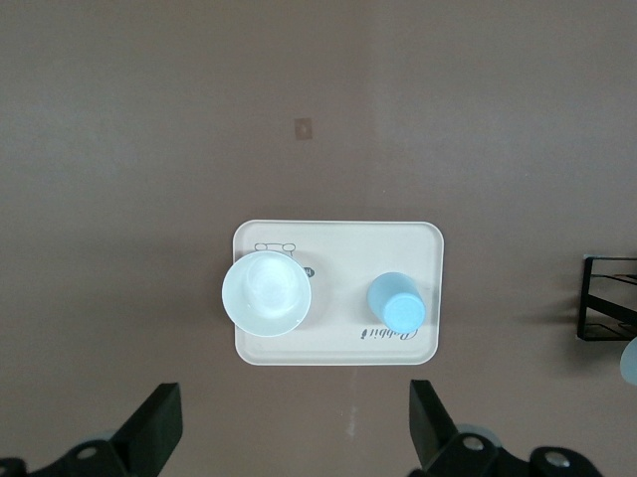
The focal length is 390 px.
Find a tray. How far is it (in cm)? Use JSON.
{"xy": [343, 255], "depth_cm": 56.9}
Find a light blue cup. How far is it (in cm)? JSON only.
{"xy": [394, 300], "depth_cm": 48.9}
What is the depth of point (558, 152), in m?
0.56
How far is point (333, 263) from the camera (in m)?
0.57
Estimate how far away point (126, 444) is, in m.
0.11
